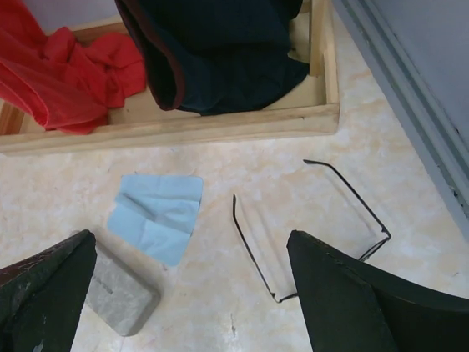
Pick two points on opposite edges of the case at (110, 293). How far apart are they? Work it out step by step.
Physical size ≈ 6.8 cm
Endpoints: (95, 312), (130, 269)
Size in pixels = √((130 − 95)² + (312 − 269)²) = 55 px
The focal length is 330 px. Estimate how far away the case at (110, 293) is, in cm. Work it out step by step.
Distance = focal length × physical size ÷ size in pixels = 330 × 6.8 ÷ 55 = 40.8 cm
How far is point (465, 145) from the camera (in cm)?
38.8
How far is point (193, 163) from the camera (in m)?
0.490
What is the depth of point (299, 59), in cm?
47.5
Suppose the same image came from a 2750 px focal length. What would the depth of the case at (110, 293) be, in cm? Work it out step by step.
Distance = focal length × physical size ÷ size in pixels = 2750 × 6.8 ÷ 55 = 340.0 cm
